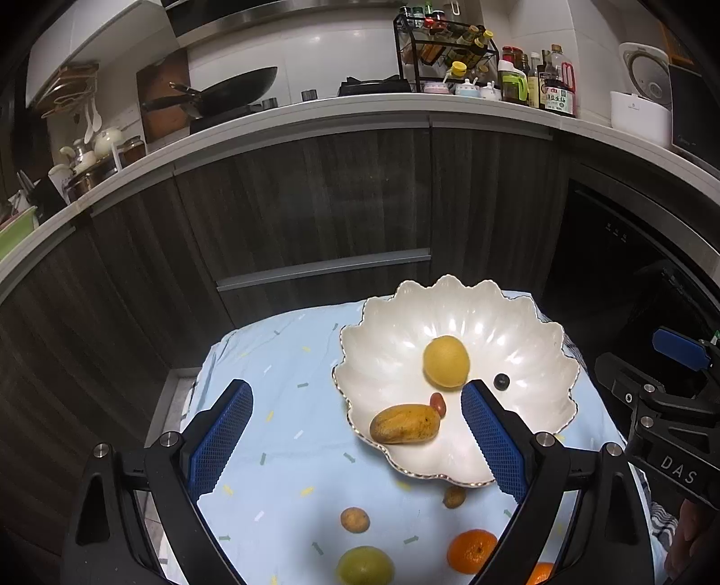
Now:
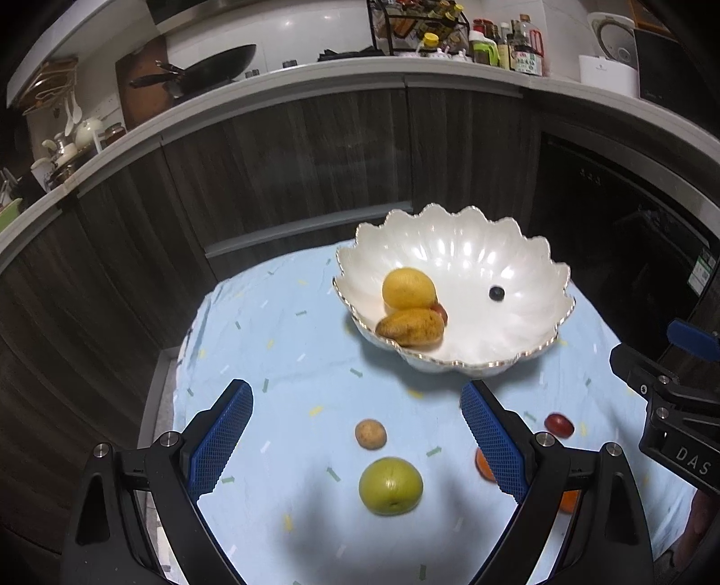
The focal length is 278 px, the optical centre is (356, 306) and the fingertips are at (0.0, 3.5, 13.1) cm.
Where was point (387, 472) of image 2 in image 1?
[363, 560]
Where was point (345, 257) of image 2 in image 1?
[349, 337]
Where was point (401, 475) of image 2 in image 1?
[375, 565]
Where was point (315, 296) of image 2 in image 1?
[318, 367]
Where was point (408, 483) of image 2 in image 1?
[380, 572]
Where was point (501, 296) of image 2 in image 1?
[506, 385]
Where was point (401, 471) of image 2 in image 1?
[375, 562]
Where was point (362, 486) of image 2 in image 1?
[340, 567]
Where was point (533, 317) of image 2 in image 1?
[536, 411]
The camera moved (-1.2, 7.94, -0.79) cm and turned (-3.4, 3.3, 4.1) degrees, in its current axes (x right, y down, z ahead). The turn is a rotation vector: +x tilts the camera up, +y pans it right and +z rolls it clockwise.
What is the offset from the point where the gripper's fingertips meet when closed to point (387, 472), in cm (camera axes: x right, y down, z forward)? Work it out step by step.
Same point in image 1: (363, 560)
Lens distortion: too large to triangulate
Depth ≈ 16.9 cm
Right of the camera ≈ 2.2 cm
Down from the camera ≈ 11.6 cm
Offset = (right, down, depth) - fingertips = (2.2, 11.6, 16.9) - (0.0, 3.5, 13.1) = (2.2, 8.1, 3.8) cm
Would the fingertips close on that exact spot? no
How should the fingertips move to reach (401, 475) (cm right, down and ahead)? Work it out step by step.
Same point in image 1: (375, 565)
Lens distortion: too large to triangulate
Depth ≈ 16.7 cm
Right of the camera ≈ 3.2 cm
Down from the camera ≈ 11.8 cm
Offset = (right, down, depth) - fingertips = (3.2, 11.8, 16.7) - (0.0, 3.5, 13.1) = (3.2, 8.3, 3.6) cm
Would the fingertips close on that exact spot? no
